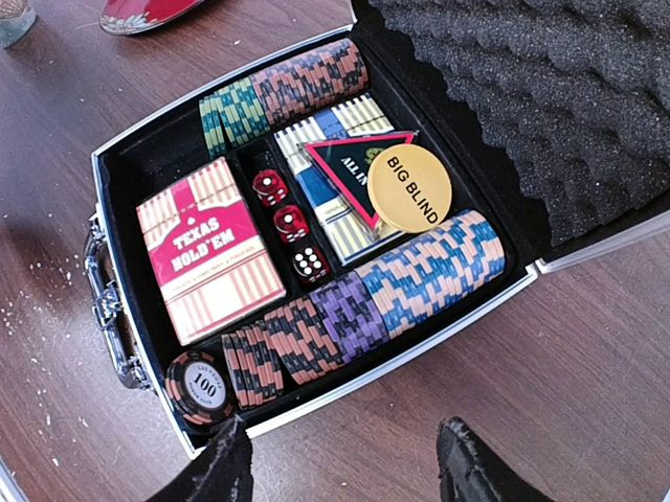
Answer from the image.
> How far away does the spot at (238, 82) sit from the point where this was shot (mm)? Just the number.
194
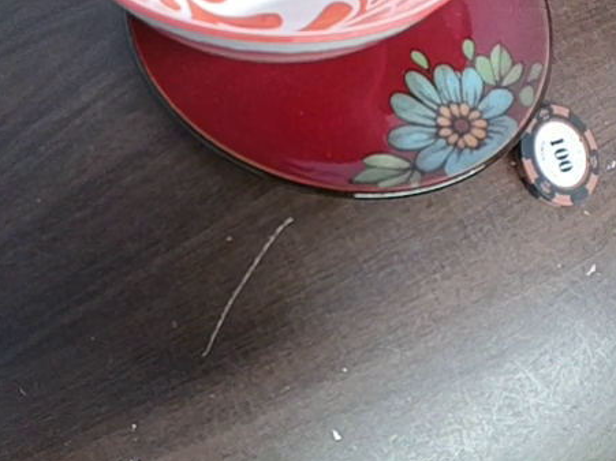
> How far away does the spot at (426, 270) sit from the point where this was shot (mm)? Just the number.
158
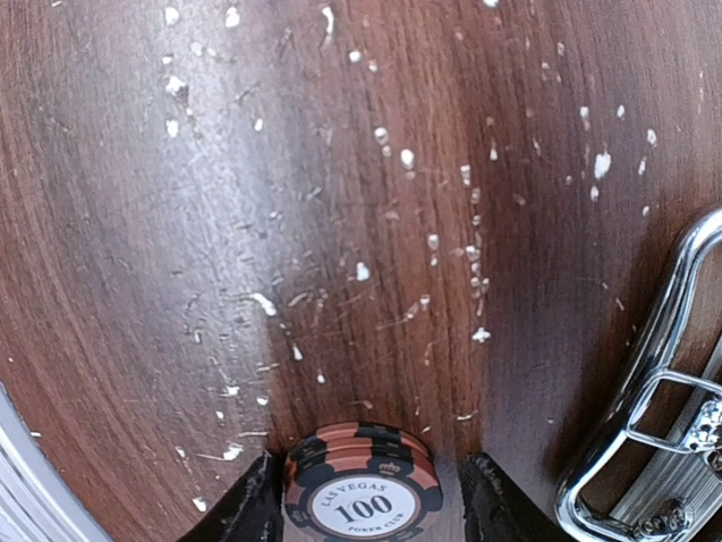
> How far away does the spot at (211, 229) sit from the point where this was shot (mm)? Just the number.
72
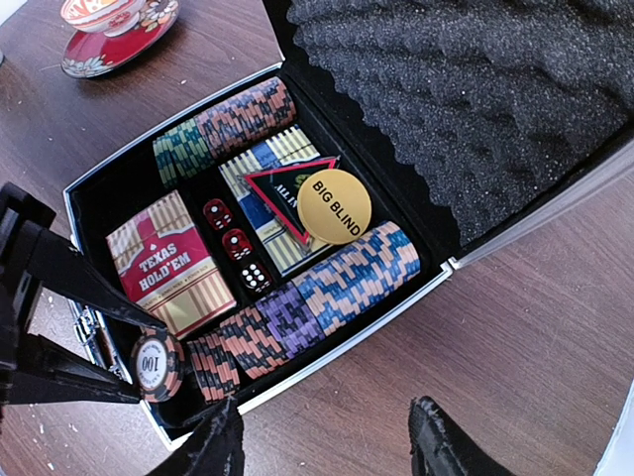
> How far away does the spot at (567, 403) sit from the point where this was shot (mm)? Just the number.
195
